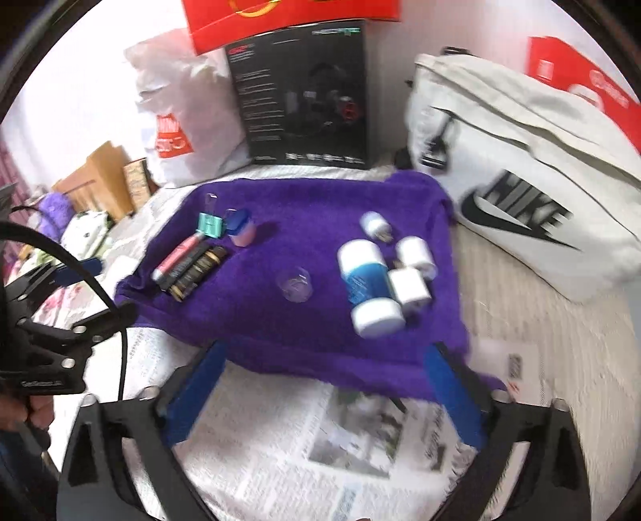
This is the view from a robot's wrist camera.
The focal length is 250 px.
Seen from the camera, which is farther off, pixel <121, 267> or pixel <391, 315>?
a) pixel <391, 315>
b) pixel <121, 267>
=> b)
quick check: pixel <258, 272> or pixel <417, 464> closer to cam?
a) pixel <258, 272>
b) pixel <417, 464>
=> b)
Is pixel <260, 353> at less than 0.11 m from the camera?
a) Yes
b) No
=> b)
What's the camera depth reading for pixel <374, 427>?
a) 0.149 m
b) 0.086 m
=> a)
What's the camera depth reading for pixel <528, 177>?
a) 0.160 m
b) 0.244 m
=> a)
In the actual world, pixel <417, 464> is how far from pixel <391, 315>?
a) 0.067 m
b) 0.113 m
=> b)
